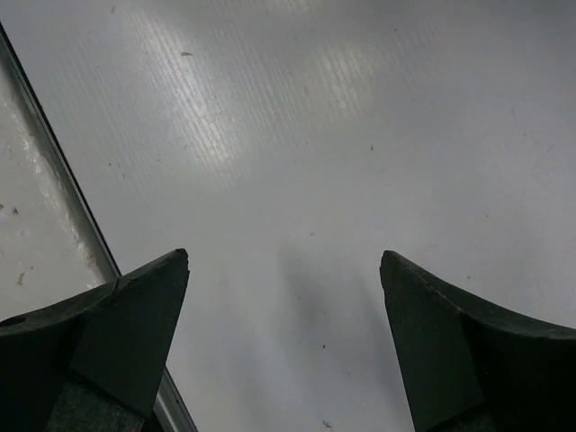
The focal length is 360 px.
the metal rail at (63,193) / the spot at (326,343) distance: 21.2 cm
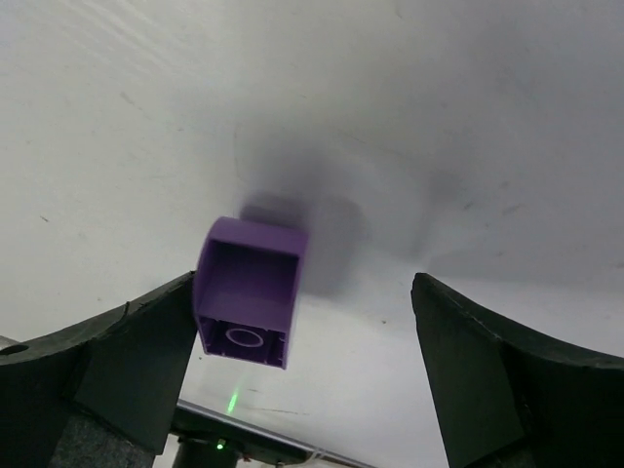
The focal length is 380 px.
the spot at (11,319) / the purple block at (249,293) distance: 24.3 cm
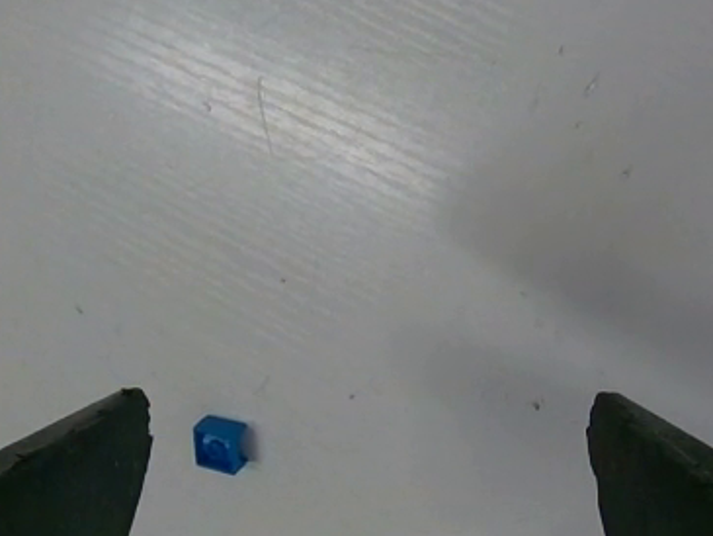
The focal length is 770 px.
the spot at (206,214) / the table at (534,83) distance: 10.8 cm
